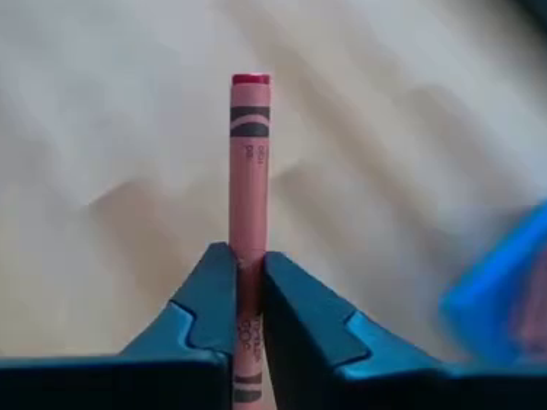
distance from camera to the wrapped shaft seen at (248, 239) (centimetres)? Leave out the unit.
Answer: 10.0
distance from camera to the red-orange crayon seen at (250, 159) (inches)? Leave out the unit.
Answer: 3.8
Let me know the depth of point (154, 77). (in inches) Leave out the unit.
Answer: 10.3
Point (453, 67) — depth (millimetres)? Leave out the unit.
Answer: 286
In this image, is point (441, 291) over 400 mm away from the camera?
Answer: No
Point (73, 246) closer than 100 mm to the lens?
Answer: No
